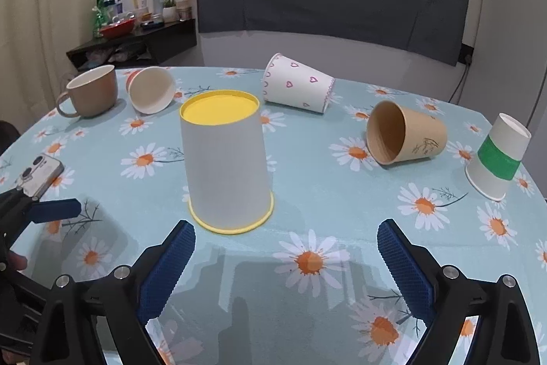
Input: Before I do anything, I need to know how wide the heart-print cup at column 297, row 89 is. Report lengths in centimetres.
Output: It's about 6.3 centimetres across.
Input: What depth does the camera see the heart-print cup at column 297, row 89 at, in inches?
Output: The depth is 12.2 inches.
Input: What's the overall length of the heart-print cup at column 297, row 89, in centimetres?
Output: around 9.3 centimetres
